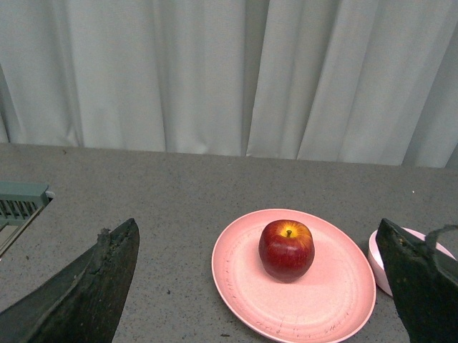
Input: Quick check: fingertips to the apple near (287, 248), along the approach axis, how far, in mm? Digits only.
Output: 191
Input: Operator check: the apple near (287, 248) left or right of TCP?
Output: right
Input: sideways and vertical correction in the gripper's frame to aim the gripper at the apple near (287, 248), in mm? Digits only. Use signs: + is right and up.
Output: (65, -196)
